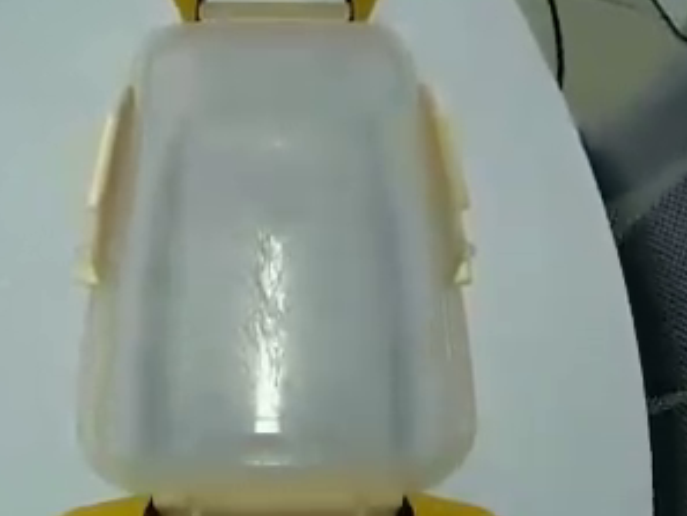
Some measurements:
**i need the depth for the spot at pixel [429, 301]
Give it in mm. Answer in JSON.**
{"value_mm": 208}

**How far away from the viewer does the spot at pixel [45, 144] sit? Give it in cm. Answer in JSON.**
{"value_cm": 22.8}

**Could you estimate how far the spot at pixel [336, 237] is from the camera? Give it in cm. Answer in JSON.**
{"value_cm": 21.1}

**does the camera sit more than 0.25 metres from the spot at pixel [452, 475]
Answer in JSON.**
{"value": false}

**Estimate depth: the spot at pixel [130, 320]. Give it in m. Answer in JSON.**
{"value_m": 0.181}

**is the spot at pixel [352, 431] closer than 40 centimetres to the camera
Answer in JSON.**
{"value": true}

